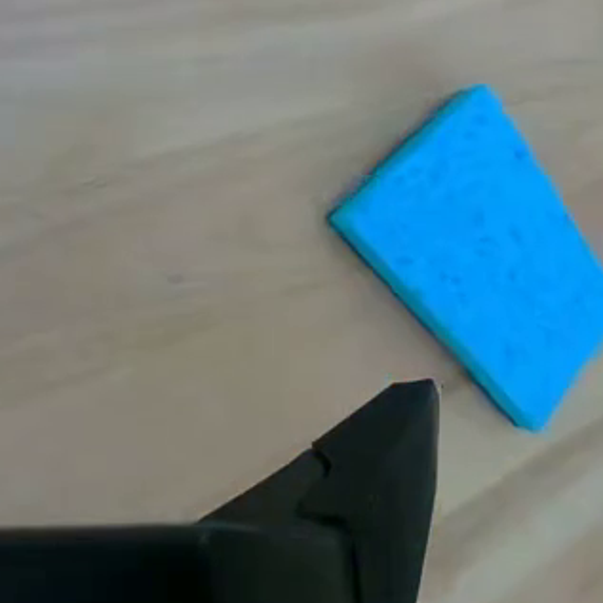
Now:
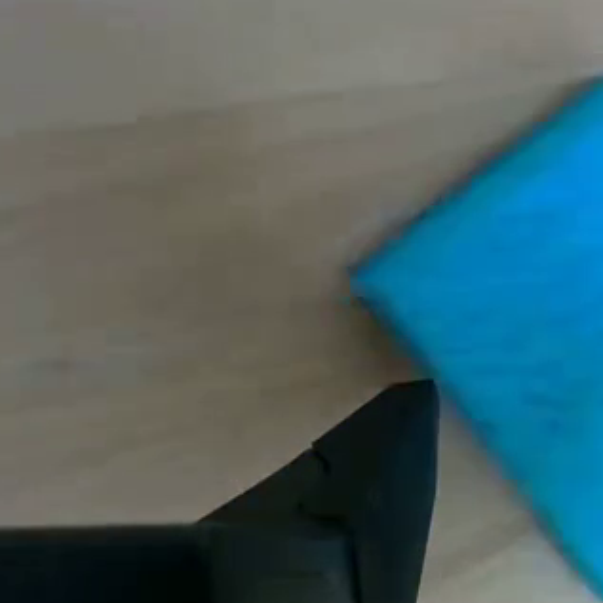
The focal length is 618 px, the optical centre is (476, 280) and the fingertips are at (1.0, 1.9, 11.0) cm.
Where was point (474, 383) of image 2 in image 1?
[418, 284]
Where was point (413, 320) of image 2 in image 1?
[372, 243]
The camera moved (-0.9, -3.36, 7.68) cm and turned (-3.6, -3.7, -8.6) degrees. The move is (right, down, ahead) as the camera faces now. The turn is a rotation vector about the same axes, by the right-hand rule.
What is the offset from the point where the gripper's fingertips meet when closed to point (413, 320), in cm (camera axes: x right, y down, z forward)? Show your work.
Match in image 1: (372, 243)
Lens distortion: small
With the camera's turn undone = (372, 243) rotated by (3.6, 3.7, 8.6) degrees = (422, 192)
Parallax in y = 192 - 320 = -128 px
Pixels from centre = 192 - 280 = -88 px
Depth = (focal length · move down - pixels from centre · move ahead) / parallax = (618 · (-3.36) - (-88) · 7.68) / (-128) = (-2076.48 - (-675.84)) / (-128) = -1400.64 / (-128) = 10.9 cm
Right of the camera = (x - centre x) · depth / focal length = (413 - 476) · 10.9 / 618 = -1.1 cm
Down from the camera = (y - centre y) · depth / focal length = (320 - 280) · 10.9 / 618 = 0.7 cm
Offset = (right, down, depth) - fingertips = (-1.1, 0.7, 10.9) - (1.0, 1.9, 11.0) = (-2.1, -1.2, -0.1) cm
Would closing now pinch that exact spot? maybe
